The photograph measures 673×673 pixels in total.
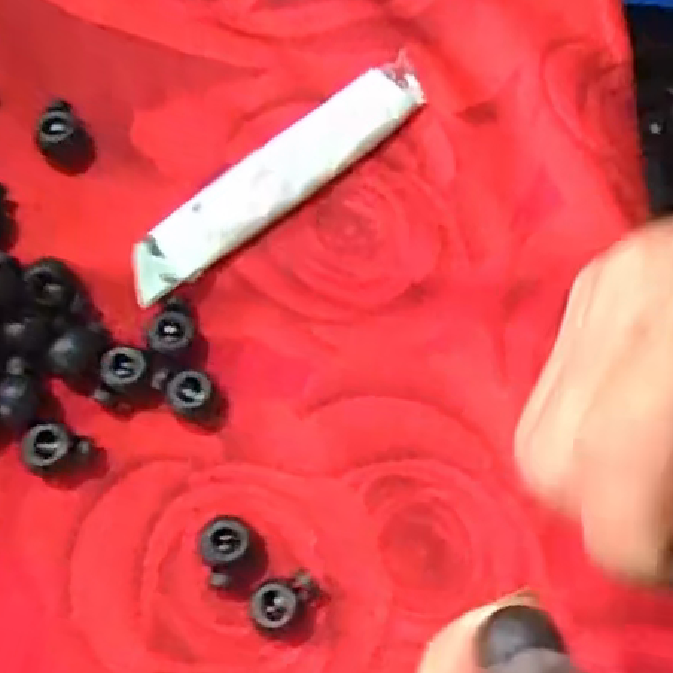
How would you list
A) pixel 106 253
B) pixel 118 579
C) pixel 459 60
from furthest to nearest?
pixel 459 60 > pixel 106 253 > pixel 118 579

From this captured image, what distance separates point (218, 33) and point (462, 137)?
0.292ft

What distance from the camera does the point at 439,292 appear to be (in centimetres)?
27.6

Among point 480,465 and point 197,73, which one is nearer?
point 480,465

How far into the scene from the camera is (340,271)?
0.904 feet

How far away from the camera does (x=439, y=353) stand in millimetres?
274

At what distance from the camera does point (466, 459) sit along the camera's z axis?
261 mm

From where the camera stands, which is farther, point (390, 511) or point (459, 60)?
point (459, 60)

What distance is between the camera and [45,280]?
0.265m

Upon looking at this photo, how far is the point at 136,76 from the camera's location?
299mm

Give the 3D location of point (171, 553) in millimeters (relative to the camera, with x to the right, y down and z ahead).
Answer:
(-46, 60, 252)

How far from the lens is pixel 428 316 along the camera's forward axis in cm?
27.5

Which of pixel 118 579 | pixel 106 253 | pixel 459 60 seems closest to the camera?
pixel 118 579

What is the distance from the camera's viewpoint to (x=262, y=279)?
273 millimetres

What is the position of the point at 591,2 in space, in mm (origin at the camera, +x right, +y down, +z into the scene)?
(86, -112, 311)

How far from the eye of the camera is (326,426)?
0.264 m

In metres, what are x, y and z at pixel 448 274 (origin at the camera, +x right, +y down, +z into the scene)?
(0.034, -0.019, 0.277)

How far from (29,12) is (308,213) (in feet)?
0.403

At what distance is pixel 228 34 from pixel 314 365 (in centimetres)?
11.8

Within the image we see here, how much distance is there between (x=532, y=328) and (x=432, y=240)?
0.040 meters

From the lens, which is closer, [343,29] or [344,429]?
[344,429]

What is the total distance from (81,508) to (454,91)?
174mm

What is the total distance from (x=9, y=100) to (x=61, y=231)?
0.177 feet
